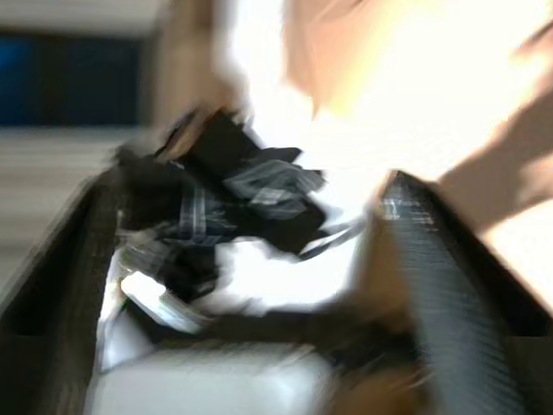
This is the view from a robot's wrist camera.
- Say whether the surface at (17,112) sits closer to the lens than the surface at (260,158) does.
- no
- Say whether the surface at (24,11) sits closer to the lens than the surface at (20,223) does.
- yes
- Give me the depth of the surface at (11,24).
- It's 2.27 m away.
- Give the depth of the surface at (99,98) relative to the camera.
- Looks like 2.52 m.
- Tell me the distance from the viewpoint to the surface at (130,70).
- About 2.49 m.
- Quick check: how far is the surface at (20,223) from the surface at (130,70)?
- That's roughly 1.05 m.
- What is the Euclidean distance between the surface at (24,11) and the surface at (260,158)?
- It's about 2.42 m.
